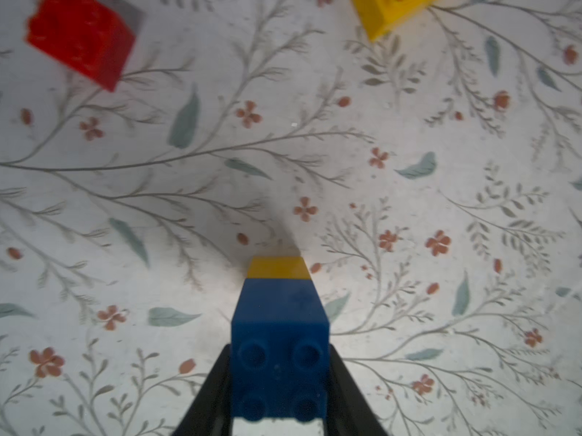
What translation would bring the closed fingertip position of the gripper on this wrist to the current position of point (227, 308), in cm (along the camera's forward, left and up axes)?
(5.7, 3.4, -0.3)

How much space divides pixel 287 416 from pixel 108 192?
13.9cm

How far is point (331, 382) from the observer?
0.08 meters

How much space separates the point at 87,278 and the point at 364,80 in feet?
0.65

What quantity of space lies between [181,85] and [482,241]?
0.21m

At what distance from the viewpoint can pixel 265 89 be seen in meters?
0.14

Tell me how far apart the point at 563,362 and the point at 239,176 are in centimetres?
27.2

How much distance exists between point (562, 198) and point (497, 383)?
0.434 ft

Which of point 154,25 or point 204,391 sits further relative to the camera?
point 154,25

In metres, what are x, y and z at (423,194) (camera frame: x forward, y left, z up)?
(0.164, -0.086, 0.014)

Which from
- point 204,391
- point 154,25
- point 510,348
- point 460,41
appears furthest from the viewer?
point 510,348

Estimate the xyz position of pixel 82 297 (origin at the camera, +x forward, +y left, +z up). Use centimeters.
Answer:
(13.7, 12.4, -4.4)

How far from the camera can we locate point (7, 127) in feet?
0.40

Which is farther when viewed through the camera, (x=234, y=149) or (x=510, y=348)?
(x=510, y=348)

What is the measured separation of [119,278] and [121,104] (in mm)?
94

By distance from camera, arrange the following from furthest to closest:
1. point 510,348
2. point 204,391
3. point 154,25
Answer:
point 510,348, point 154,25, point 204,391

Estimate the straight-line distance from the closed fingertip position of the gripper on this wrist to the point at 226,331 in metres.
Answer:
0.07

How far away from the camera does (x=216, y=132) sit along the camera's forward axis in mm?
140

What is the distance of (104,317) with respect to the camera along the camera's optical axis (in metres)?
0.14

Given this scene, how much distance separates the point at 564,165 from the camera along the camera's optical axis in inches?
7.02

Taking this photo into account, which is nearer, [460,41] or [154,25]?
[154,25]

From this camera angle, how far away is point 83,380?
5.59 inches

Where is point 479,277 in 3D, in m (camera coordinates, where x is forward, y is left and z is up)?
(0.178, -0.130, -0.039)

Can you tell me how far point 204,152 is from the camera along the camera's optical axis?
14.0cm

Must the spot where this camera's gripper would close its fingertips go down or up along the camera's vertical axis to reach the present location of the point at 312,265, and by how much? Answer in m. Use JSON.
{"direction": "up", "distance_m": 0.022}

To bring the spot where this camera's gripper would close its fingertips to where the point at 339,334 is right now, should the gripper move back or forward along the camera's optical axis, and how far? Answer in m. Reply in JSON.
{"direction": "forward", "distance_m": 0.071}

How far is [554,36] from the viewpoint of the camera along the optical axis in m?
0.17
